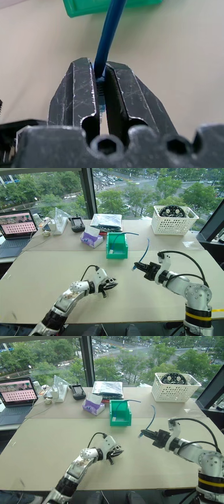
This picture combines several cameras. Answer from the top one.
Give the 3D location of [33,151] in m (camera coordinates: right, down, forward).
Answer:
(-0.016, 0.014, 0.045)

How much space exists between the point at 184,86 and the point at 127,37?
8.1cm

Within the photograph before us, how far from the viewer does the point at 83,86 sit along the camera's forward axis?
2.86 inches

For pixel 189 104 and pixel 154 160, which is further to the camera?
pixel 189 104

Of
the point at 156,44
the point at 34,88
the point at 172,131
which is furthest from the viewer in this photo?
the point at 34,88

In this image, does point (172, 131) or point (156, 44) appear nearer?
point (172, 131)

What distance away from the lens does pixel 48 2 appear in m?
0.354

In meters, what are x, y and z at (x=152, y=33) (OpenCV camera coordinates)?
(0.038, -0.049, 0.224)

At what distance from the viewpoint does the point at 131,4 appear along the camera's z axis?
0.727 feet

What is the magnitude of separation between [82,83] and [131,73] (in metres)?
0.020

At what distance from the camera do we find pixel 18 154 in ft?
0.151

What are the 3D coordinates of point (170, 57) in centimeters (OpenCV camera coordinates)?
(5.0, -2.3, 20.4)

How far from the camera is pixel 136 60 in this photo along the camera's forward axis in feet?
0.728

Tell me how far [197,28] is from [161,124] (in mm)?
157

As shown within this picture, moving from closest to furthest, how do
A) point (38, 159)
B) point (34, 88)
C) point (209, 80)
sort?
point (38, 159), point (209, 80), point (34, 88)

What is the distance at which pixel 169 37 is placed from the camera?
211 mm

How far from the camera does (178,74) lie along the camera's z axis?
0.195 meters

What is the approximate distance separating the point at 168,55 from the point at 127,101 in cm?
14.5

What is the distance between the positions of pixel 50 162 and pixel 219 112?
0.149 metres

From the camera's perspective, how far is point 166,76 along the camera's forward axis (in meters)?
0.199

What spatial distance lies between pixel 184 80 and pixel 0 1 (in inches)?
19.02

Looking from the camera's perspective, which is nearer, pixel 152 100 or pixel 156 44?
pixel 152 100

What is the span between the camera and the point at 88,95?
6.9cm
